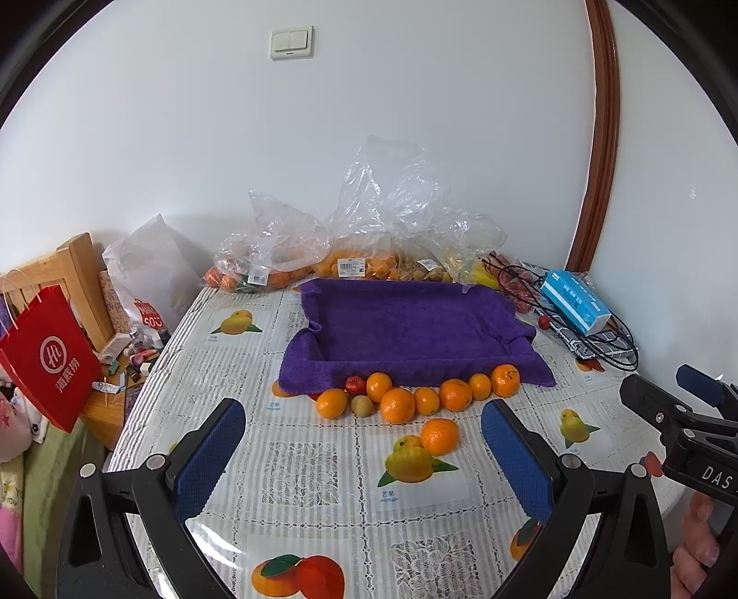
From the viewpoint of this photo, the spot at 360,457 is 0.278 m away.
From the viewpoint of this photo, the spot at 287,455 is 0.274 m away.
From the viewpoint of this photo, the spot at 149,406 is 0.290 m away.
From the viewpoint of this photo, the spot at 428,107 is 0.466 m away.
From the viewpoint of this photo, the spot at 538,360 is 0.361 m away.
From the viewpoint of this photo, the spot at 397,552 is 0.193 m away.
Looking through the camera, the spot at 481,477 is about 0.254 m away.
